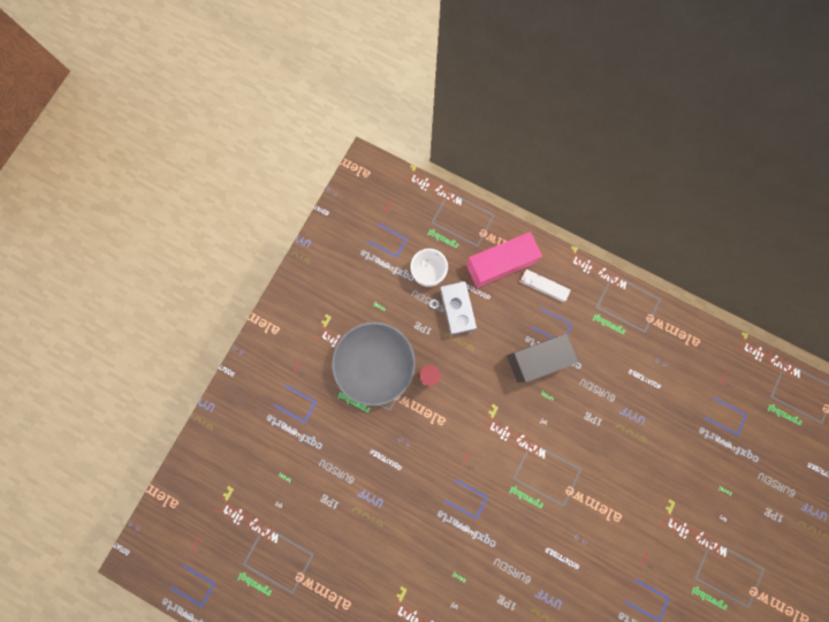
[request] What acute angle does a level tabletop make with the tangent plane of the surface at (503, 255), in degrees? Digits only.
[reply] 0
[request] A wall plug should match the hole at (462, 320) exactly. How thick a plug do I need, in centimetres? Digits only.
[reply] 1.9
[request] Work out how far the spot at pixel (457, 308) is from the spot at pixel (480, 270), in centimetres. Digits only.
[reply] 7.2
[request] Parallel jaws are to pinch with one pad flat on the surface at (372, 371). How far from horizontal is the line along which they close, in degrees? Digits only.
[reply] 90
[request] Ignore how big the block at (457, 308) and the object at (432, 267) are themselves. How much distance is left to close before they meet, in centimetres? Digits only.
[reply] 0.7
